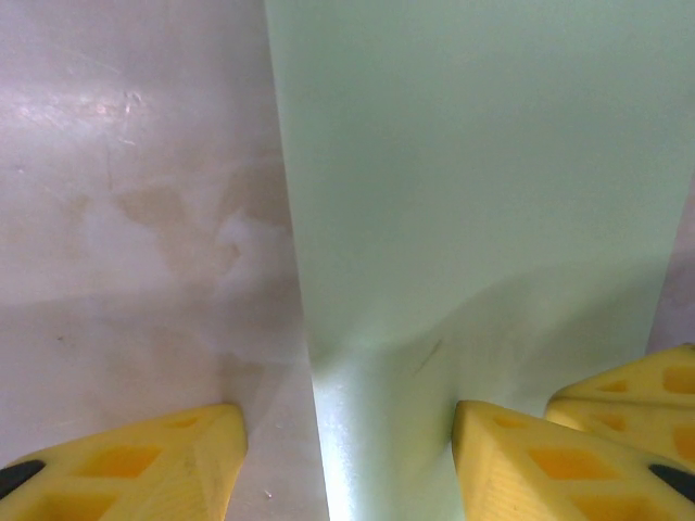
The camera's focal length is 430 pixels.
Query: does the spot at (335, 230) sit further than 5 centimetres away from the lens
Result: yes
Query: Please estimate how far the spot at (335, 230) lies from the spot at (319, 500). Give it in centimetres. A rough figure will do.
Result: ~7 centimetres
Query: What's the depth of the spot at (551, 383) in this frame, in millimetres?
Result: 109 millimetres, roughly.
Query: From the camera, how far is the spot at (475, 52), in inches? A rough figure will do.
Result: 3 inches, roughly.
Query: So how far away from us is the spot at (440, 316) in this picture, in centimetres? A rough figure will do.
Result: The spot at (440, 316) sits about 9 centimetres away.
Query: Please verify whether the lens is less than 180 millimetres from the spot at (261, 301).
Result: yes
